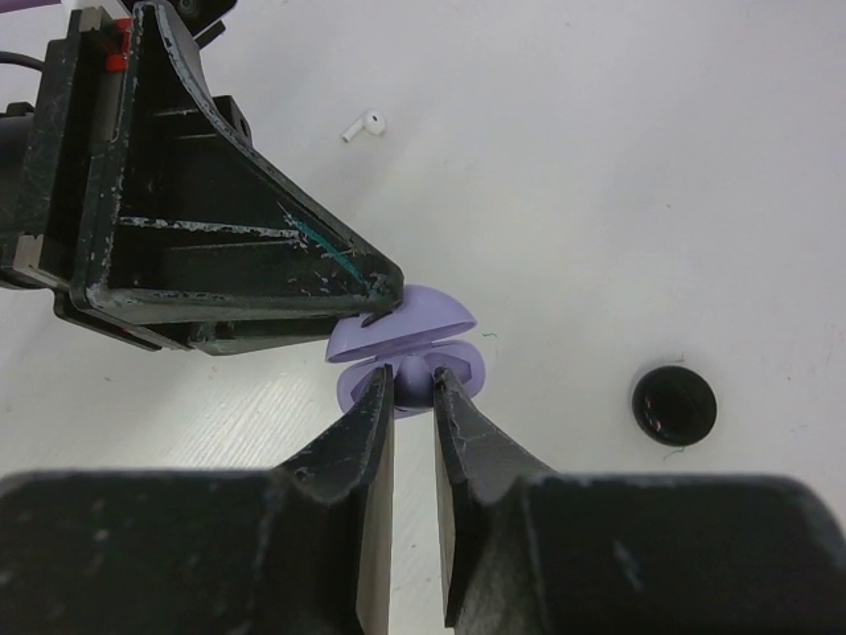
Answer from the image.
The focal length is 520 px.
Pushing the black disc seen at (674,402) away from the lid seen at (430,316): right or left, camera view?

right

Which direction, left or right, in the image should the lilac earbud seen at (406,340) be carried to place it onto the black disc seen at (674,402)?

right

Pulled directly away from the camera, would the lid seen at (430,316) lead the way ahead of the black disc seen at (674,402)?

no

